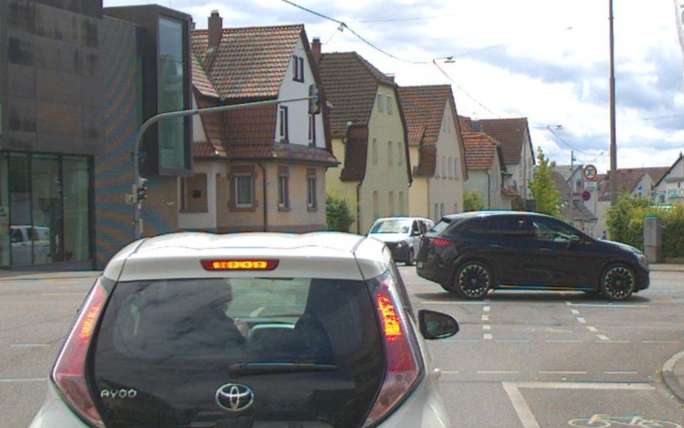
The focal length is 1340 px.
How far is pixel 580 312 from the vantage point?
936 inches

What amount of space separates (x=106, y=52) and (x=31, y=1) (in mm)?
5640

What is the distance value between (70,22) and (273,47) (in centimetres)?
2002

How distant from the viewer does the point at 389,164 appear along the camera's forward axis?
79993mm

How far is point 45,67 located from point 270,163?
19479mm

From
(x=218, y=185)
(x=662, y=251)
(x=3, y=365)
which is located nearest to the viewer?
(x=3, y=365)

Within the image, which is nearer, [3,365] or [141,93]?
[3,365]

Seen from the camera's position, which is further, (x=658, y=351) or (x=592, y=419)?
(x=658, y=351)

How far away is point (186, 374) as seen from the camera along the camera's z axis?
4784 mm

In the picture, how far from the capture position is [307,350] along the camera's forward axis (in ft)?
16.3

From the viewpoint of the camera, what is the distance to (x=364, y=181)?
7520 centimetres

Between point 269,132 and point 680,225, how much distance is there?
22.1 meters

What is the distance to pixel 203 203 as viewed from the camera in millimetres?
63388

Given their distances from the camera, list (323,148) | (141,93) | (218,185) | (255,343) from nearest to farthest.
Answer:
(255,343)
(141,93)
(218,185)
(323,148)

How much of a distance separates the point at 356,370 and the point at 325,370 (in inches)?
5.2

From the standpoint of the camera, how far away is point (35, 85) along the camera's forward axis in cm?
4363

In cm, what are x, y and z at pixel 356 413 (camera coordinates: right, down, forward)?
(5, 69, 490)

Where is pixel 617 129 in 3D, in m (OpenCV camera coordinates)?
(11.83, -3.48, 57.20)

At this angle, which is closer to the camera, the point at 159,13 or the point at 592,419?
the point at 592,419

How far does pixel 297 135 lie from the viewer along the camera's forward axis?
65.5 meters

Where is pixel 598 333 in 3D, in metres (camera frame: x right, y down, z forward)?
(3.70, 1.64, 19.21)

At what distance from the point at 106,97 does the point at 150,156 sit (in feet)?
13.4

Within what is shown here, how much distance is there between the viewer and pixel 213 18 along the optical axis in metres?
66.4
